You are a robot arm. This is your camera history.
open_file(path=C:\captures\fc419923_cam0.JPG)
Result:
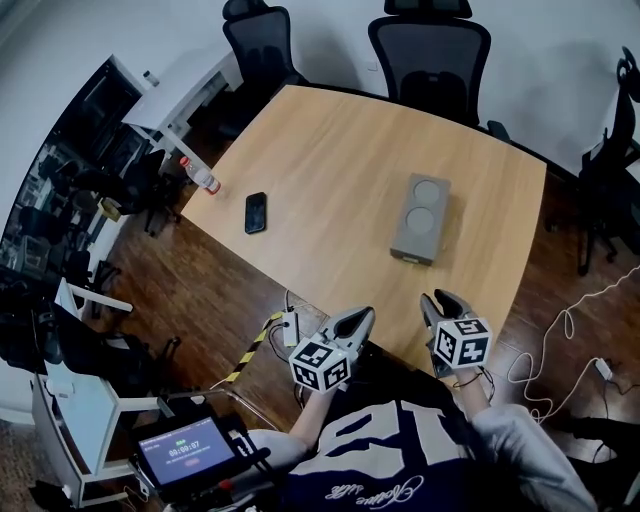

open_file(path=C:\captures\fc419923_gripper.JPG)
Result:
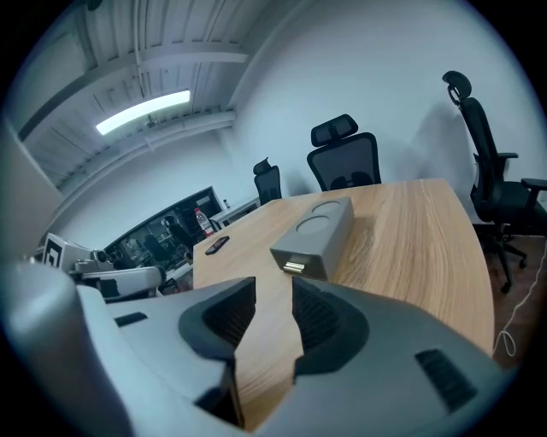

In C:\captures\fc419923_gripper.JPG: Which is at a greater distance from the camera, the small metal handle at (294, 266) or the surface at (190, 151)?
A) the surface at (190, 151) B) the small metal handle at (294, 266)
A) the surface at (190, 151)
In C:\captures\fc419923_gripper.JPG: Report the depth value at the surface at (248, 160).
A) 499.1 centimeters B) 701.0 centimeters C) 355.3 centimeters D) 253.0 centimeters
D) 253.0 centimeters
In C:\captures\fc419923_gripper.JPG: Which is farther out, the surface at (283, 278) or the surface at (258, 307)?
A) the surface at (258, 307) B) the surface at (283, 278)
B) the surface at (283, 278)
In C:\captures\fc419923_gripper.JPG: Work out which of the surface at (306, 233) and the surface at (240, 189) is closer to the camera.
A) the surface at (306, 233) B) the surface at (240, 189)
A) the surface at (306, 233)
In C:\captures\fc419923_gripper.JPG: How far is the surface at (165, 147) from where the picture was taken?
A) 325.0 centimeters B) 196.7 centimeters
B) 196.7 centimeters
